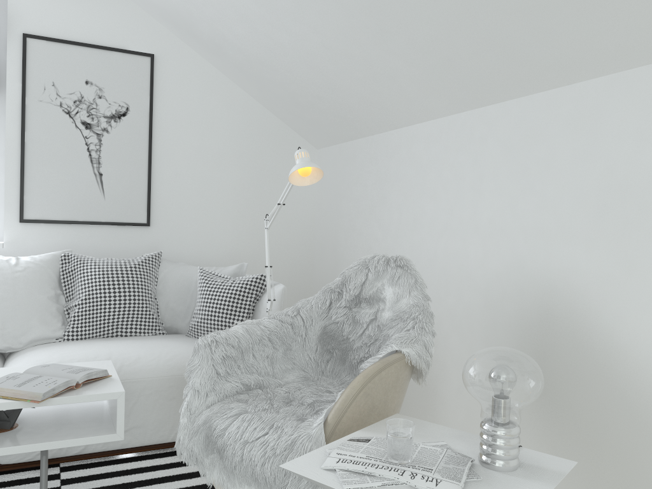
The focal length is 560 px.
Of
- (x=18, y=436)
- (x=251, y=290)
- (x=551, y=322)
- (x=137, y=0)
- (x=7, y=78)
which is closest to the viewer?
(x=18, y=436)

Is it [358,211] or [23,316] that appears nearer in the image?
[23,316]

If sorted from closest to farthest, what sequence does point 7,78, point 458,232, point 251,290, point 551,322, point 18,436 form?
point 18,436, point 551,322, point 458,232, point 251,290, point 7,78

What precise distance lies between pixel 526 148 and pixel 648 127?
1.69ft

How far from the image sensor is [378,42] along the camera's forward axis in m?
2.49

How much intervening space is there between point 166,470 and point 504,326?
1562 millimetres

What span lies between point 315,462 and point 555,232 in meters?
1.33

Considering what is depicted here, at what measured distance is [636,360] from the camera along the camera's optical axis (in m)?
1.83

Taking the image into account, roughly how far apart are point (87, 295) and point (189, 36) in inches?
66.7

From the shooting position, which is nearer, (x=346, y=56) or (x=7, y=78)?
(x=346, y=56)

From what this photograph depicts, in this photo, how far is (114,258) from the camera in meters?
3.17

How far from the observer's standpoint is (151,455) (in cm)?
257

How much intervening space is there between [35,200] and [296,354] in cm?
201

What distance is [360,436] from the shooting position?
1.49 metres

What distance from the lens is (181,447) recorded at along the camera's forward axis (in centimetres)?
181

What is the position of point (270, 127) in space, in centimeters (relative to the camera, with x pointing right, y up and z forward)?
(-38, 81, 388)

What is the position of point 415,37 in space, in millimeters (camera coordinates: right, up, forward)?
(367, 849, 2314)

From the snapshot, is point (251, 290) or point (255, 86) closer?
point (251, 290)

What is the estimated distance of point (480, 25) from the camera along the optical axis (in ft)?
6.74

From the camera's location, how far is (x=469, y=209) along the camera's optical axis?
2571 millimetres

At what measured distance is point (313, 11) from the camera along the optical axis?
2532 mm

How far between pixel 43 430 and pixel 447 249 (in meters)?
1.83

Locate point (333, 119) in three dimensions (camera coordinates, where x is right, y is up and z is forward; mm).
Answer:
(45, 763, 3445)
